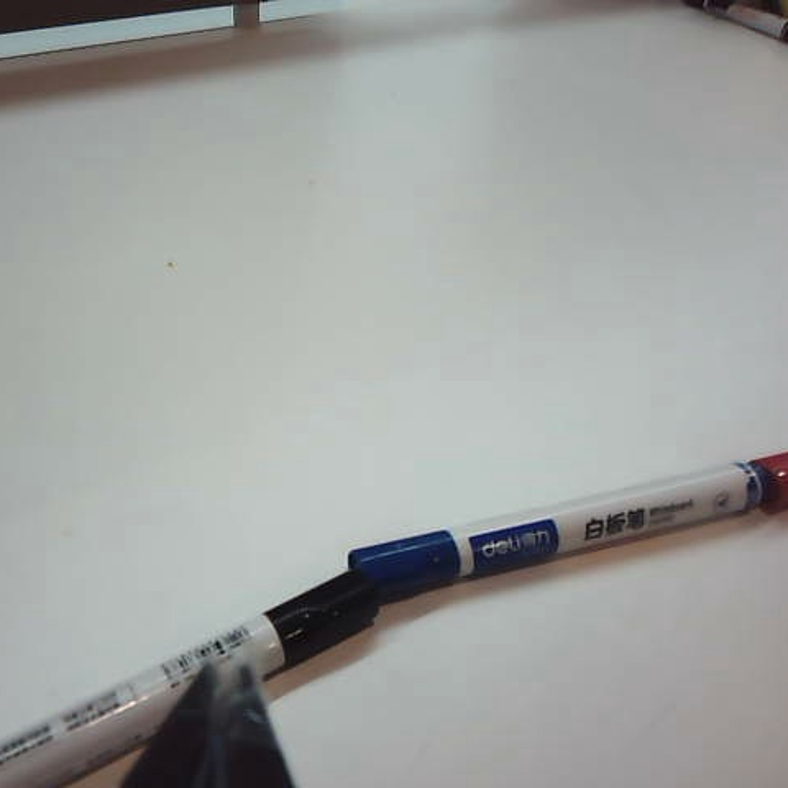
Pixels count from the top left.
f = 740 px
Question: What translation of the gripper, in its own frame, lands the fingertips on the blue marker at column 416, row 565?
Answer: 4.3cm right, then 6.9cm down, then 10.1cm forward.

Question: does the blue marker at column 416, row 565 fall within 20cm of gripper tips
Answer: Yes.

